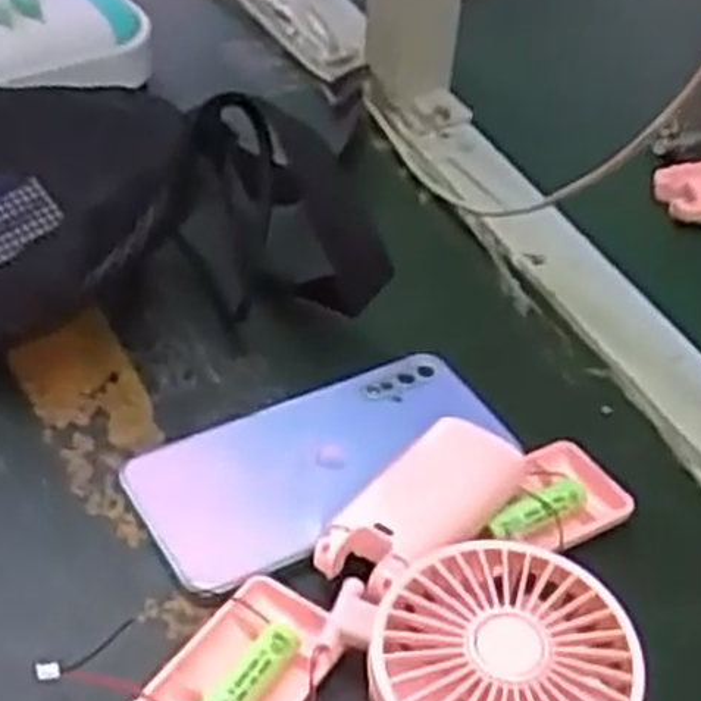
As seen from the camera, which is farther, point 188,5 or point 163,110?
point 188,5

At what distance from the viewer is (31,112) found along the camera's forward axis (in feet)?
1.60

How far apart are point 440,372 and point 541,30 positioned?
0.93 m

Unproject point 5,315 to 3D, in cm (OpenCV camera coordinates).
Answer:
(-14.7, -1.5, 46.1)

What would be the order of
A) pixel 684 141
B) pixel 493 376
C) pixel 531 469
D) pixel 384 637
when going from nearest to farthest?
pixel 384 637, pixel 531 469, pixel 493 376, pixel 684 141

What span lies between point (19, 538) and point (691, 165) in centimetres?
43.8

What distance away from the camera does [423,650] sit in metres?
0.35

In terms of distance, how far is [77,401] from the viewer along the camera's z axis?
0.48 meters

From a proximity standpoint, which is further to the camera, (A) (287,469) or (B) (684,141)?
(B) (684,141)

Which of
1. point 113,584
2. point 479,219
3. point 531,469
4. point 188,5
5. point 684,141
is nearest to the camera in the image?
point 113,584

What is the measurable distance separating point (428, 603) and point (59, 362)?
22.0 cm

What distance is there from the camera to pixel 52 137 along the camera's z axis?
0.48 meters

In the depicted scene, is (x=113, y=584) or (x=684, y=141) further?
(x=684, y=141)

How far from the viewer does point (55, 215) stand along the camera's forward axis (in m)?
0.46

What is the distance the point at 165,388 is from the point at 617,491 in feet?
0.66

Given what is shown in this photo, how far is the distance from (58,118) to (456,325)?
7.89 inches

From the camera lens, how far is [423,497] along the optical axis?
0.43 metres

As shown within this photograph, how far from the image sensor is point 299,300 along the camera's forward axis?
1.734ft

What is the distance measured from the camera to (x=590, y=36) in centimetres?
134.2

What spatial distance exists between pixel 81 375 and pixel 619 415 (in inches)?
9.64

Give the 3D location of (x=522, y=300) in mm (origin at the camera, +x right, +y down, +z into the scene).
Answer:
(86, -24, 557)

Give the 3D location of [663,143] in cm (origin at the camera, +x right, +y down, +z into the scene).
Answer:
(18.3, -12.0, 65.7)

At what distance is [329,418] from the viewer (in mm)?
468
